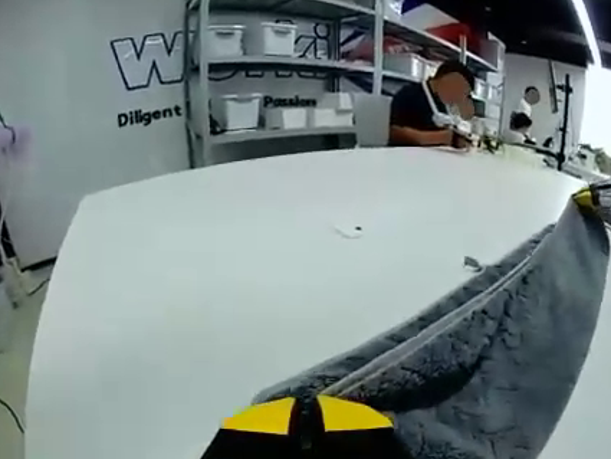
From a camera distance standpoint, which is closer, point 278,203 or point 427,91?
point 278,203

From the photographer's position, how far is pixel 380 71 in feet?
7.704

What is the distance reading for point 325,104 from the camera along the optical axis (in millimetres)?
2426

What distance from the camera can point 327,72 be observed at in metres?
2.837

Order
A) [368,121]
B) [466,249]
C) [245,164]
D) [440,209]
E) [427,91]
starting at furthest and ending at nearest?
[368,121] > [427,91] > [245,164] > [440,209] > [466,249]

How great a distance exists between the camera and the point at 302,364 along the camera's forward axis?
0.243 metres

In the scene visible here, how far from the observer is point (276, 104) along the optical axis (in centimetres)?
270.2

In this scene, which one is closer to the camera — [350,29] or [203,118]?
[203,118]

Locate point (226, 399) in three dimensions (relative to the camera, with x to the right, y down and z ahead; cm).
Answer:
(-6.4, 13.3, 20.8)

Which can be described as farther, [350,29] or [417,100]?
[350,29]

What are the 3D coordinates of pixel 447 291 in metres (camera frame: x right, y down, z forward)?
(0.173, 0.072, 0.334)

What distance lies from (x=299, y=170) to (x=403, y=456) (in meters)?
0.816

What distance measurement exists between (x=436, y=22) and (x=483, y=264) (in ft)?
15.512

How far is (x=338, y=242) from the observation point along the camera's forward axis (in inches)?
17.66

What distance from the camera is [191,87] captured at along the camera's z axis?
216.5 cm

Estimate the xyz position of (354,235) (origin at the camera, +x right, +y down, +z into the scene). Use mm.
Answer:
(76, 9, 472)

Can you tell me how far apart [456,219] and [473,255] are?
0.148 m

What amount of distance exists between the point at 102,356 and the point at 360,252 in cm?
35.0

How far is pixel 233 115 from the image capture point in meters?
2.088

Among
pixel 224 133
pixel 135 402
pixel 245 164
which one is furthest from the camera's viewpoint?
pixel 224 133

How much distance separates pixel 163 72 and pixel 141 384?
2512 mm

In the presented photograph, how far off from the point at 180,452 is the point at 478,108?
5366 millimetres

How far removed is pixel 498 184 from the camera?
82.1cm
